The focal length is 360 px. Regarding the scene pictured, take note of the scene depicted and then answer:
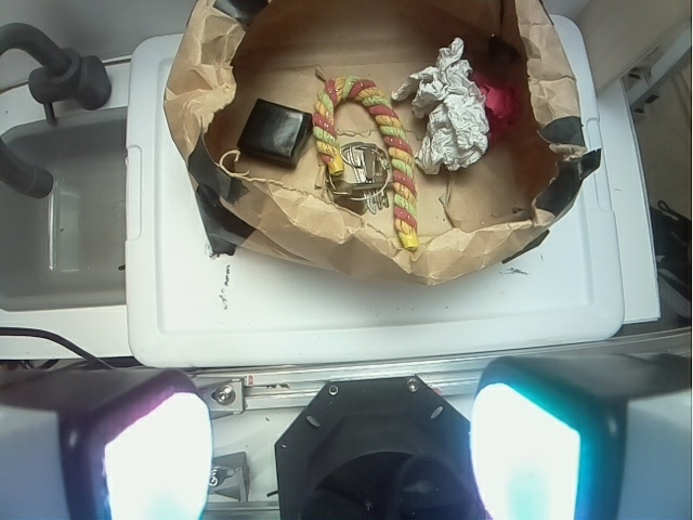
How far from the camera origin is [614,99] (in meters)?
0.29

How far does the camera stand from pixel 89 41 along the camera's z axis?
0.31m

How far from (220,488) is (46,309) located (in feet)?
0.74

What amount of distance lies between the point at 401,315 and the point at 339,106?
18.2 centimetres

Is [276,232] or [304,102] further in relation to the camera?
[304,102]

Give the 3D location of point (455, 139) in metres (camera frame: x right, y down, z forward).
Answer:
(0.091, -0.091, 0.254)

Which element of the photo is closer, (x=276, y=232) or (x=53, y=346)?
(x=276, y=232)

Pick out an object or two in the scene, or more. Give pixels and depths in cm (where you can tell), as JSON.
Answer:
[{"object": "rope toy", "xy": [397, 150]}, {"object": "white board", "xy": [378, 303], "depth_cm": 28.7}, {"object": "black box", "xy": [275, 131], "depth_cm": 27.7}]

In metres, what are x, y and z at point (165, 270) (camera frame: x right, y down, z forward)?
(-0.138, 0.004, 0.297)

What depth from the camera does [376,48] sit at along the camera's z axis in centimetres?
30.0

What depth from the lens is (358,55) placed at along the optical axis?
0.30 meters

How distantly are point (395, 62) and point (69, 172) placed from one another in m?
0.33

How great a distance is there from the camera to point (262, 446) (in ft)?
0.93

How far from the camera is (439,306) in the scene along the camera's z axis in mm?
285

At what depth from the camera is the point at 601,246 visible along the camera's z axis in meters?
0.28

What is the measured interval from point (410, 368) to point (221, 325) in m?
0.16

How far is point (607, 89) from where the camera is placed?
0.972 ft
